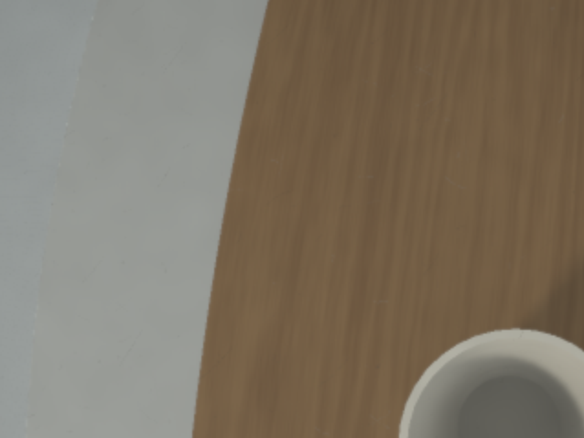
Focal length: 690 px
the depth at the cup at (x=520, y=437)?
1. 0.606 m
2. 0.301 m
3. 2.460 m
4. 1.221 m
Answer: 2
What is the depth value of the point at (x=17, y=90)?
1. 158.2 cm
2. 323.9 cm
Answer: 1
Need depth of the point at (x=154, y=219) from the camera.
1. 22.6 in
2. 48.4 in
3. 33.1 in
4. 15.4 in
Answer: 4
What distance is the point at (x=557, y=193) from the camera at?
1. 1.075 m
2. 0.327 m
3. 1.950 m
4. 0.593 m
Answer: 2
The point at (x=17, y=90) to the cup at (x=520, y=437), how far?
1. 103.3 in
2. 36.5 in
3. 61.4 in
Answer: 3
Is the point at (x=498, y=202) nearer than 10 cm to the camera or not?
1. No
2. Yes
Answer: 1
